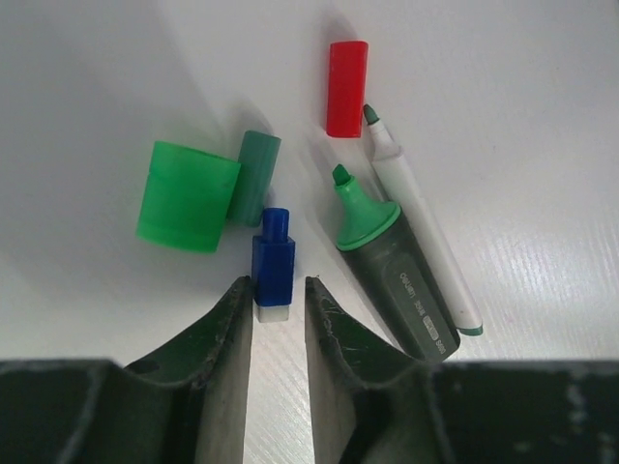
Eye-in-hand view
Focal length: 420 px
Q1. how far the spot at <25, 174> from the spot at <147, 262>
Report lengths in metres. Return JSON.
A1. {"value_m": 0.044}

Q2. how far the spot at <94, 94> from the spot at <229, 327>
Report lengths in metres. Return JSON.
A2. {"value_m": 0.080}

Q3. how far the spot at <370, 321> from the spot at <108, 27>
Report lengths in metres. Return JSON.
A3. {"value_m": 0.140}

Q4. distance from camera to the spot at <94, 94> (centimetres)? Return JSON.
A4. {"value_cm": 11.7}

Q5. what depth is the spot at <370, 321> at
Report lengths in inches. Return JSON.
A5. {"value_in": 6.9}

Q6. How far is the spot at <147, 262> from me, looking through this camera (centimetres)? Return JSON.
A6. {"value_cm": 13.6}

